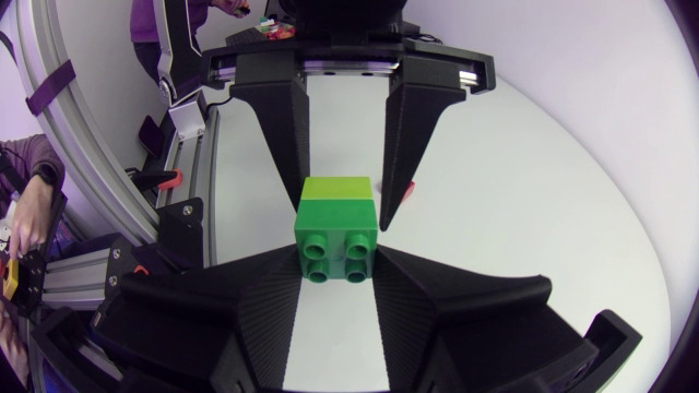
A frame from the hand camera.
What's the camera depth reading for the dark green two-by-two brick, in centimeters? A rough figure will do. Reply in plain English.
10 cm or so.
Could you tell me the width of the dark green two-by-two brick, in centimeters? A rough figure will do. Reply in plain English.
About 3 cm, judging by the image.
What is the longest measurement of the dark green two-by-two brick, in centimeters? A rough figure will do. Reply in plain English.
It measures roughly 5 cm.
